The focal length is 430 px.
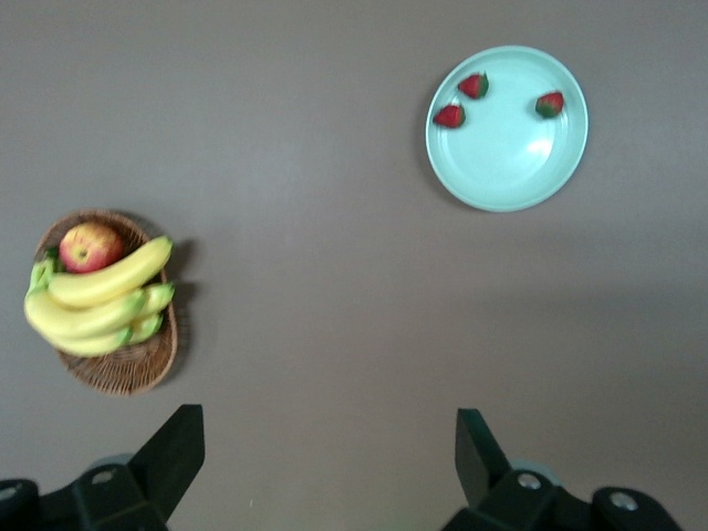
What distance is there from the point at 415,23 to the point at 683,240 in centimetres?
45.0

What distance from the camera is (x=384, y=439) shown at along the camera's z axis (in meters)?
0.647

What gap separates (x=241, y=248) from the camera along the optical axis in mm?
620

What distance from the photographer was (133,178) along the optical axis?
61.8 centimetres

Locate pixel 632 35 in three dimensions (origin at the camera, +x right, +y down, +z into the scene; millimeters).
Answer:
(340, -290, 526)

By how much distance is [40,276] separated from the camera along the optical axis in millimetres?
586

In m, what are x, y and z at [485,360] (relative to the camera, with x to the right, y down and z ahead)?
(0.182, 0.128, 0.610)

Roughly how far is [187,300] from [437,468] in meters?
0.454

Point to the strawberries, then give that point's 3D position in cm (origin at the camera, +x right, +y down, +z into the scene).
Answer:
[448, 116], at (11.4, -19.3, 53.7)

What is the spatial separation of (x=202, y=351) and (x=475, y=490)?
0.597 metres

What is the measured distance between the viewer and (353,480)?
66.3 cm

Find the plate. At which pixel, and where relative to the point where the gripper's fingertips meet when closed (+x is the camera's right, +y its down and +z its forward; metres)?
[510, 162], offset (0.211, -0.204, 0.396)

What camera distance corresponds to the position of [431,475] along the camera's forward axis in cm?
64.8

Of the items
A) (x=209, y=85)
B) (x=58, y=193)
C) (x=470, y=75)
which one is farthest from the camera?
(x=58, y=193)

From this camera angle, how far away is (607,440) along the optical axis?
61.0 cm

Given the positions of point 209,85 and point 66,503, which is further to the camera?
point 209,85

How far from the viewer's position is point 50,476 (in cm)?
71.8

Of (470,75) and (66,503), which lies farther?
(470,75)

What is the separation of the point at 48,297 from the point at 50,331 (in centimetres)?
4.8
